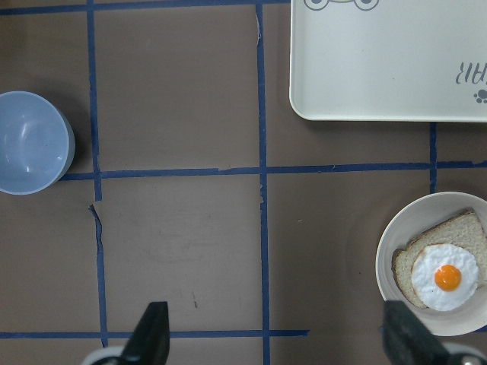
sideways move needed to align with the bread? Right by 28.4 cm.
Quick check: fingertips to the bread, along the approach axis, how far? 31.8 cm.
